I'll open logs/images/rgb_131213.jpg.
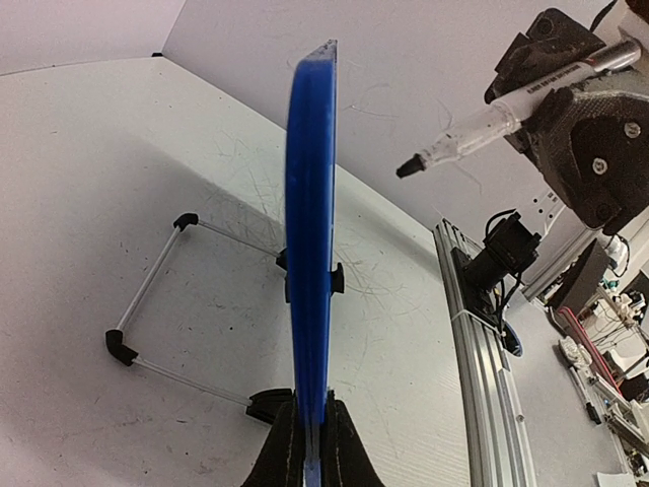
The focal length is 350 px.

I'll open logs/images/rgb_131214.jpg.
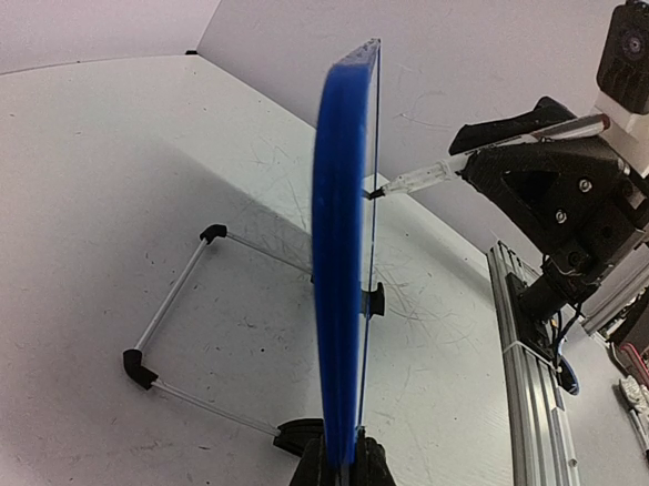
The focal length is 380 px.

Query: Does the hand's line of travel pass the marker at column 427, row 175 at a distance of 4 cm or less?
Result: Nope.
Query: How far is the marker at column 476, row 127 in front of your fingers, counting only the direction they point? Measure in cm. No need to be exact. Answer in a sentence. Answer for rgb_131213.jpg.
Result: Along where the gripper points, the separation between its tips and the marker at column 476, row 127 is 2 cm.
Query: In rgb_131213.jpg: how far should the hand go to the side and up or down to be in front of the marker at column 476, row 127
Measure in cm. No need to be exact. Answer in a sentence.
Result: The planar move that aligns the end effector with the marker at column 476, row 127 is 4 cm to the right and 8 cm up.
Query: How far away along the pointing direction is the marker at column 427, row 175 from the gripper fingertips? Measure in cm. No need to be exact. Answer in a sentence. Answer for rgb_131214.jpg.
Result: The approach-axis offset between the TCP and the marker at column 427, row 175 is 9 cm.
